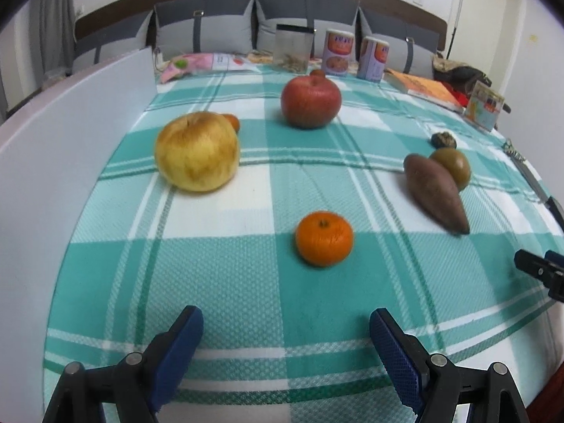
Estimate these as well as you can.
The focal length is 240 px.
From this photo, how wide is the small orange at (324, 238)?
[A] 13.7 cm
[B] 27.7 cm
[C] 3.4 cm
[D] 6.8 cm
[C] 3.4 cm
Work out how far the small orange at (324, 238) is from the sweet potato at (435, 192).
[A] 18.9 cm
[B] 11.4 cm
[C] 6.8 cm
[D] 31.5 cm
[B] 11.4 cm
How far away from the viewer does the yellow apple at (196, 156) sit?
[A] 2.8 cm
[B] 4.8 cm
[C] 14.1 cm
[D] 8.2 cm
[C] 14.1 cm
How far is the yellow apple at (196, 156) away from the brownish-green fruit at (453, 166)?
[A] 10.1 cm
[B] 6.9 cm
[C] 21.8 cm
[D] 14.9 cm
[C] 21.8 cm
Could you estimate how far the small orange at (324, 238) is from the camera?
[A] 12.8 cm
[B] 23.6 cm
[A] 12.8 cm
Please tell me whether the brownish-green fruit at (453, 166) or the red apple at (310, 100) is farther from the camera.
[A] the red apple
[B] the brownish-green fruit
[A] the red apple
